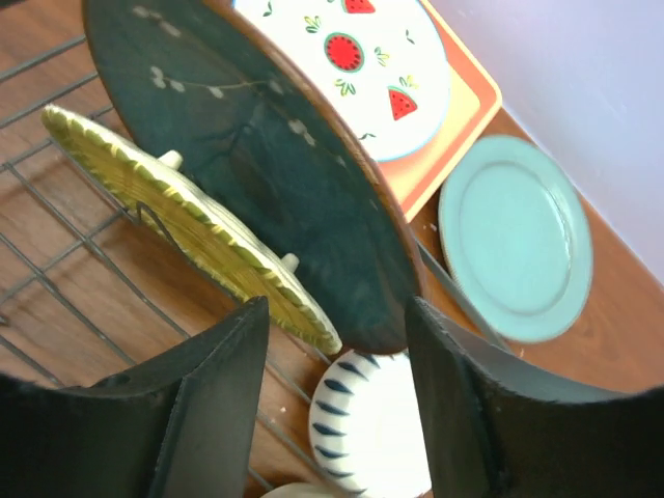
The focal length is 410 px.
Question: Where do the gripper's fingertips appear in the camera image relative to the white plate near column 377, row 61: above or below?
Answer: The gripper's fingertips appear below the white plate near column 377, row 61 in the camera image.

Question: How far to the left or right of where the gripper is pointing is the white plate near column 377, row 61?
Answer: Just about 34 millimetres right.

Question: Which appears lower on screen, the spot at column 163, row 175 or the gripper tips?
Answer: In the picture, the gripper tips appear lower than the spot at column 163, row 175.

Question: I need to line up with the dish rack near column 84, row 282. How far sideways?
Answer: Maybe 166 millimetres left.

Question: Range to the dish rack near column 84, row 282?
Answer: Maybe 265 millimetres.

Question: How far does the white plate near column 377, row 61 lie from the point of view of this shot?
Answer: Maybe 368 millimetres.

